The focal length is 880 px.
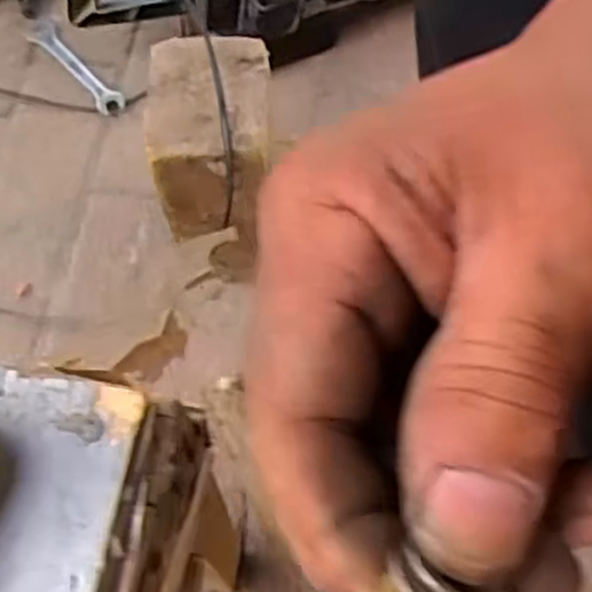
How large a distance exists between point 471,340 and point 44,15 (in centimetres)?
86.3

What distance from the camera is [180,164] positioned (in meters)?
0.61

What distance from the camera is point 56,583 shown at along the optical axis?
0.26 m

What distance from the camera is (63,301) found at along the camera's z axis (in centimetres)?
76.0

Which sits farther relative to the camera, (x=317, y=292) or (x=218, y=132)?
(x=218, y=132)

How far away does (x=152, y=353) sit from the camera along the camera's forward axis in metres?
0.36

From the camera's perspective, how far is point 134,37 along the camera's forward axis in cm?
89.9

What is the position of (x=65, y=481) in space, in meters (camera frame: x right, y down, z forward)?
(-0.071, 0.057, 0.269)

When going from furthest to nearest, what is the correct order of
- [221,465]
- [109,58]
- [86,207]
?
[109,58], [86,207], [221,465]

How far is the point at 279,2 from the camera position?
756mm

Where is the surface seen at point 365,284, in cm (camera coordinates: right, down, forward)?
(1.2, -0.2, 15.6)

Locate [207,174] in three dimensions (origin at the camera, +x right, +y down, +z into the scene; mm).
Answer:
(-62, -86, 619)

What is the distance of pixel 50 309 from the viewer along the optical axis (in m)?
0.75

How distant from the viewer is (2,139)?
84.8cm

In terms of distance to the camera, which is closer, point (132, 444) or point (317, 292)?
point (317, 292)

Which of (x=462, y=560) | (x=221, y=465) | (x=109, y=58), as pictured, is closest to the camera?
(x=462, y=560)

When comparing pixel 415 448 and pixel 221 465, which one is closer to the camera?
pixel 415 448

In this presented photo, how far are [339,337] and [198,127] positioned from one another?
47.7 centimetres

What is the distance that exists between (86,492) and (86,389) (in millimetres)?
33

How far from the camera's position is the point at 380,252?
157mm

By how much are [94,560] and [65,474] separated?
0.03m

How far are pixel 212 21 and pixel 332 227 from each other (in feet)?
2.16

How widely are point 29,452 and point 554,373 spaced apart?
186mm
